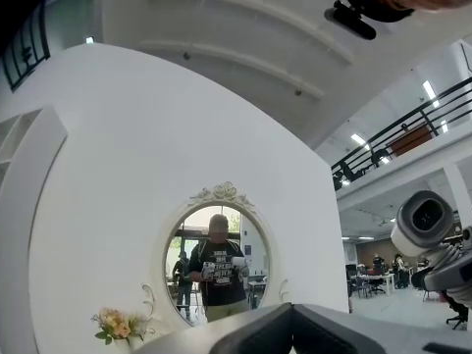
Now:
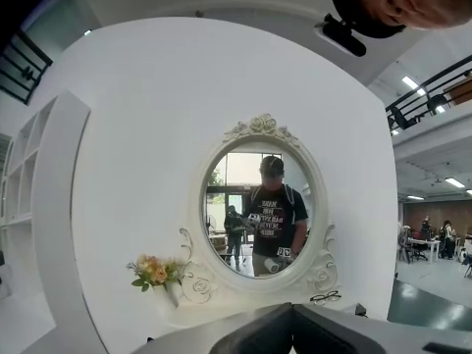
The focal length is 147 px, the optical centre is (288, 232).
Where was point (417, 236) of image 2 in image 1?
[372, 273]
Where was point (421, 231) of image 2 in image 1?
[375, 268]
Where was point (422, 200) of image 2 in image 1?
[372, 239]
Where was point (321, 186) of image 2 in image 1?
[274, 247]
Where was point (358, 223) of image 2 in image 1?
[309, 275]
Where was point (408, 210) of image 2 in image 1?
[361, 249]
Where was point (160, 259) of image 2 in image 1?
[123, 314]
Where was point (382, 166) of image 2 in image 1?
[328, 223]
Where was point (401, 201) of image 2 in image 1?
[354, 242]
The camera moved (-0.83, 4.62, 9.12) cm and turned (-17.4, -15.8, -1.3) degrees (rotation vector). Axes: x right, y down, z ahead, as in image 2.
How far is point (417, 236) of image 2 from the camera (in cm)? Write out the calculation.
In image 1: (372, 273)
Lens distortion: too large to triangulate
Estimated depth ≈ 442.2 cm
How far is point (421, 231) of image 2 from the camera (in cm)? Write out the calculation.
In image 1: (375, 268)
Lens distortion: too large to triangulate
Estimated depth ≈ 433.1 cm
